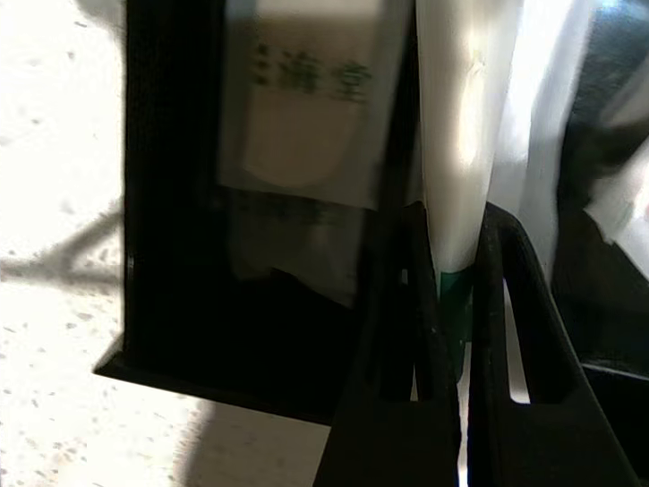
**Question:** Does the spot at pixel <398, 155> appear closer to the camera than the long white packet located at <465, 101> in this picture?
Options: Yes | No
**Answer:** No

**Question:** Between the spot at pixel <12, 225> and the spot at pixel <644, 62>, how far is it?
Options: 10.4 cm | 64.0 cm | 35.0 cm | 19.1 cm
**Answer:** 19.1 cm

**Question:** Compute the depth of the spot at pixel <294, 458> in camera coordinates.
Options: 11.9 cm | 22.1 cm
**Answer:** 22.1 cm

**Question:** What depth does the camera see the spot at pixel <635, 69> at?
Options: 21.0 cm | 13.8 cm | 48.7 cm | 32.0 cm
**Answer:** 13.8 cm

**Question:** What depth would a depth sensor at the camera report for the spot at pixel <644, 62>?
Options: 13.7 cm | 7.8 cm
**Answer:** 13.7 cm

